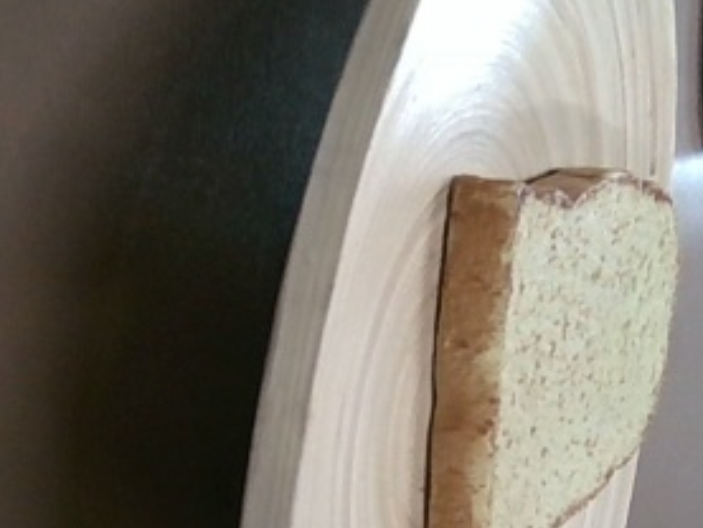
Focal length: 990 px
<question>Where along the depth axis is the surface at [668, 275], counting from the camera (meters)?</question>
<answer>0.343 m</answer>
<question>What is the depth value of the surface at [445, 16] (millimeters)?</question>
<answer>212 mm</answer>
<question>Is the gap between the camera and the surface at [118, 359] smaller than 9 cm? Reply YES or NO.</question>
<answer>NO</answer>
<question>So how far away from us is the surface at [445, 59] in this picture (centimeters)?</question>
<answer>21.9 cm</answer>
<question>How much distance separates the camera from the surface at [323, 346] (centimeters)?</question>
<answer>12.6 cm</answer>
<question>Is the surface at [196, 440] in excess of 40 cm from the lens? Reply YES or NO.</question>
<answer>NO</answer>
